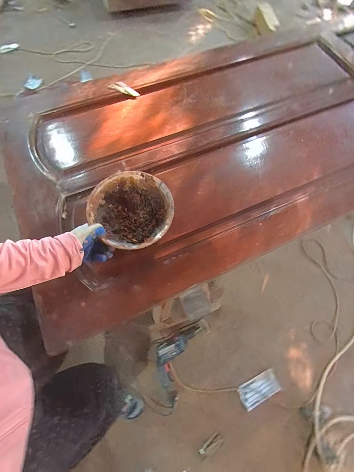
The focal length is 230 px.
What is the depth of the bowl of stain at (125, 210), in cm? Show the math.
Opposite edges: (85, 209), (174, 209)
Real size ≈ 23.0 cm
Size in pixels = 174 - 85 = 89 px
Depth = focal length * real size / size in pixels = 230 * 23.0 / 89 = 59.4 cm
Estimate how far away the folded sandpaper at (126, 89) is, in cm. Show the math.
Opposite edges: (111, 84), (140, 95)
Real size ≈ 11.2 cm
Size in pixels = sqrt((140 - 111)^2 + (95 - 84)^2) = 31 px
Depth = focal length * real size / size in pixels = 230 * 11.2 / 31 = 83.1 cm
